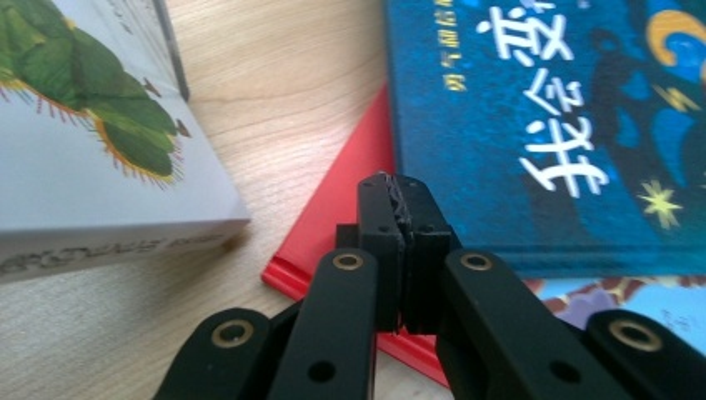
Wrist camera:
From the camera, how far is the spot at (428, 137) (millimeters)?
The camera is separated from the spot at (428, 137) by 115 millimeters.
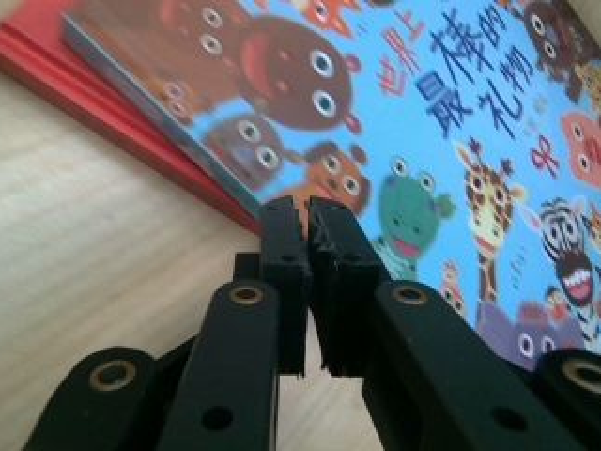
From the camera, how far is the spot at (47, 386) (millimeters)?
The camera is separated from the spot at (47, 386) by 99 millimeters.
